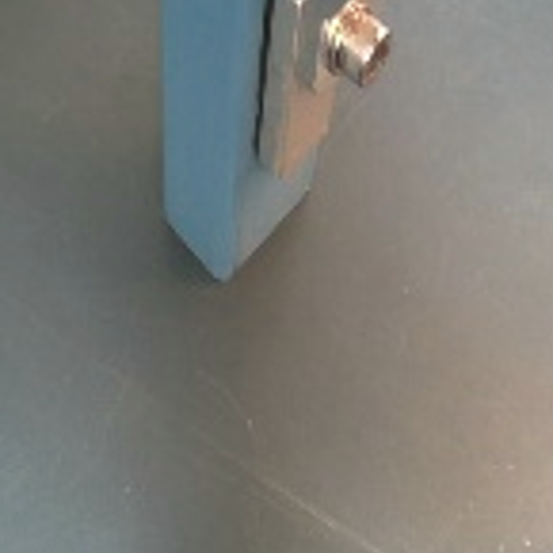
In this photo, of the surface at (394, 28) and the surface at (55, 104), the more distant one is the surface at (394, 28).
In this photo, of the surface at (169, 272) and the surface at (352, 36), the more distant one is the surface at (169, 272).
The surface at (394, 28) and the surface at (528, 303) are 9.1cm apart.
The camera sees the surface at (528, 303) at a depth of 18.0cm.
From the viewpoint of this photo, the surface at (482, 383) is 16.8cm away.
In this image, the depth of the surface at (352, 345) is roughly 16.7cm.
